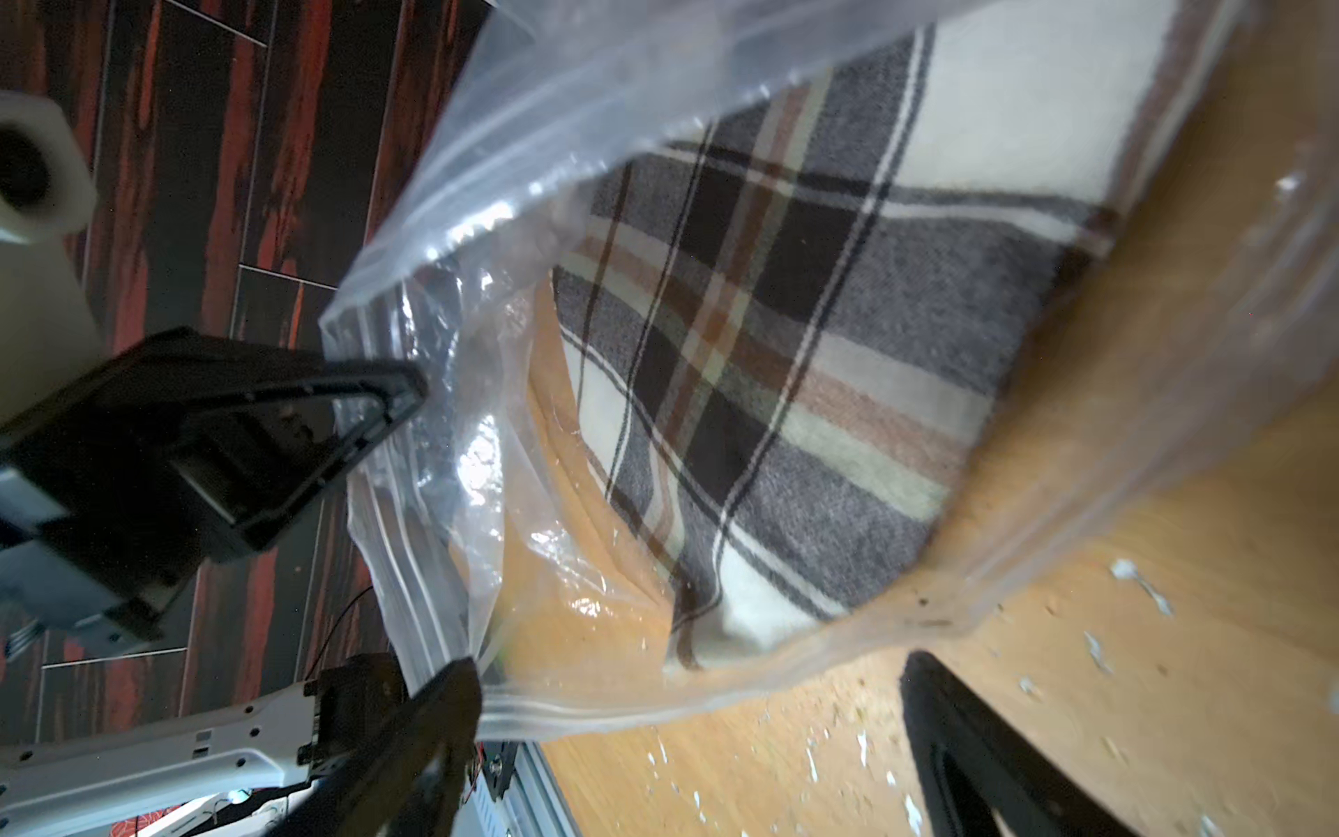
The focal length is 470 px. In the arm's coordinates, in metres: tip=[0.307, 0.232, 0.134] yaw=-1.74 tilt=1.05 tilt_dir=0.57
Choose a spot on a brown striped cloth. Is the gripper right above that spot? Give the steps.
Brown striped cloth: pixel (806, 280)
Spot straight below the gripper: (931, 618)
Offset right in the image ≈ -0.016 m
Offset up in the image ≈ 0.120 m
Image right, in the arm's axes = (cos(yaw), sin(yaw)) = (cos(-1.74), sin(-1.74)) = (-0.168, -0.986)
Image up, in the arm's axes = (-sin(yaw), cos(yaw)) = (0.986, -0.168)
Move = offset right × image right + offset up × image up = -0.016 × (-0.168, -0.986) + 0.120 × (0.986, -0.168) = (0.121, -0.004) m
Target = tip + move = (0.307, 0.232) + (0.121, -0.004) = (0.428, 0.228) m
Length of the move = √(0.121² + (-0.004)²) = 0.121 m
Lined up (within 0.02 m)? 0.121 ≥ 0.02, so no
